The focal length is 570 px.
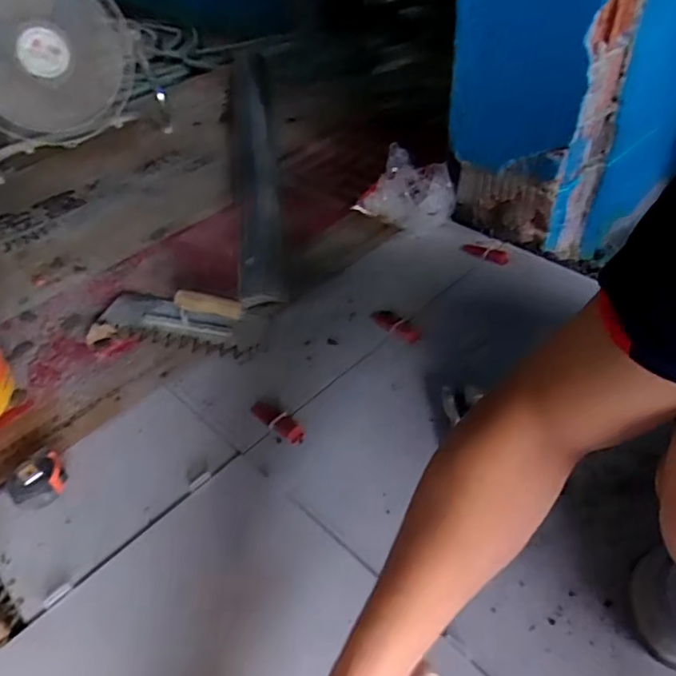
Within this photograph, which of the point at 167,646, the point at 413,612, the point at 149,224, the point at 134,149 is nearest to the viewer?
the point at 413,612

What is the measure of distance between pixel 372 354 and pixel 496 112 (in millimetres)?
575

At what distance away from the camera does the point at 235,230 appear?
42.36 inches

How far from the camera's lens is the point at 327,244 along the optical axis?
1.075 metres

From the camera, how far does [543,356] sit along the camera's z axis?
1.274ft

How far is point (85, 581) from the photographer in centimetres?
61.9

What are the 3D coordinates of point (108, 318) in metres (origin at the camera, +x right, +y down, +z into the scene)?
(-0.377, -0.032, 0.933)

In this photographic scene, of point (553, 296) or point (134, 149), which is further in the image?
point (134, 149)

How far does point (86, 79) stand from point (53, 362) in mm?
703

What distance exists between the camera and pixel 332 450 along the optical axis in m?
0.742

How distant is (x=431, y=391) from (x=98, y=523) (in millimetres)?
456

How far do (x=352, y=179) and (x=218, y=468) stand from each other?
2.331 feet

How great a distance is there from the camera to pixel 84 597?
601 millimetres

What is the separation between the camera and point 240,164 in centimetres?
126.8

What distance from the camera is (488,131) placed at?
1119 millimetres

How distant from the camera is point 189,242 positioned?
3.537 ft

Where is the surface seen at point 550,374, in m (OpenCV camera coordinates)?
(0.140, 0.024, 0.376)

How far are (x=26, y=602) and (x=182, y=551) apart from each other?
178 mm

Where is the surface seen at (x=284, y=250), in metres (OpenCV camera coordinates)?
(-0.101, -0.164, 1.063)

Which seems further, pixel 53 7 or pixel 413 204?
pixel 53 7

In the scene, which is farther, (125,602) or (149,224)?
(149,224)

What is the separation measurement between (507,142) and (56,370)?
3.081 ft

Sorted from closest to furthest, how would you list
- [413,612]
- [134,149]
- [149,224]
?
[413,612] → [149,224] → [134,149]
